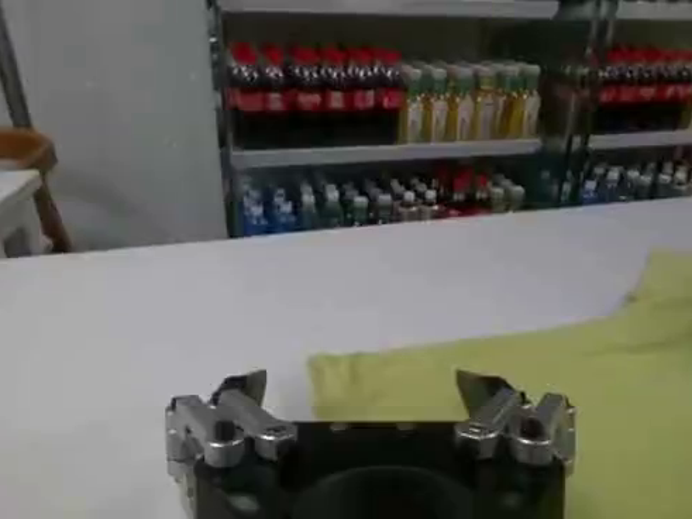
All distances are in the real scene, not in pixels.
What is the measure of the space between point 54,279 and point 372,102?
3.177 ft

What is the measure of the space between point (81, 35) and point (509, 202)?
1453 mm

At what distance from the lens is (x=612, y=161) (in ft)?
5.456

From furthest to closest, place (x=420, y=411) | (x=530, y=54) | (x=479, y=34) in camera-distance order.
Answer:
1. (x=479, y=34)
2. (x=530, y=54)
3. (x=420, y=411)

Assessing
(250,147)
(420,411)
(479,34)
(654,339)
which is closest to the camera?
(420,411)

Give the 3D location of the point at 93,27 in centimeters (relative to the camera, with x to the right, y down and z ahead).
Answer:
(-80.3, -73.7, 145.7)

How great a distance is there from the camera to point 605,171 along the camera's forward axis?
1585 mm

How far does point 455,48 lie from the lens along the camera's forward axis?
5.162ft

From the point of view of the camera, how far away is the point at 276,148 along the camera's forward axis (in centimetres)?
118.1

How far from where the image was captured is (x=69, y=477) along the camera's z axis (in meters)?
0.227

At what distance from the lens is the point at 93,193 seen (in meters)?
1.652

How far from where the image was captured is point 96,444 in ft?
0.807

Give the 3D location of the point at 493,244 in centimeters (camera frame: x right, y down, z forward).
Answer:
(15.7, -1.6, 49.7)

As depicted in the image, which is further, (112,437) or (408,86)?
(408,86)

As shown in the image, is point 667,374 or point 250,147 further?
point 250,147

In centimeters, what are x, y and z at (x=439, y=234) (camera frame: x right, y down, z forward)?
(10.3, -2.7, 52.0)

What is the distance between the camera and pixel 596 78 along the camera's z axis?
48.64 inches

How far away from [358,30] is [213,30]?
640 millimetres

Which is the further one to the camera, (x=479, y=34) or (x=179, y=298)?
(x=479, y=34)

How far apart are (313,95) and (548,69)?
68.7 cm

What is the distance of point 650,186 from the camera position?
5.135 feet

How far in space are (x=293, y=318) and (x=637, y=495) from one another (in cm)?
23.9

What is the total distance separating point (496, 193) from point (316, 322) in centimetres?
118.1
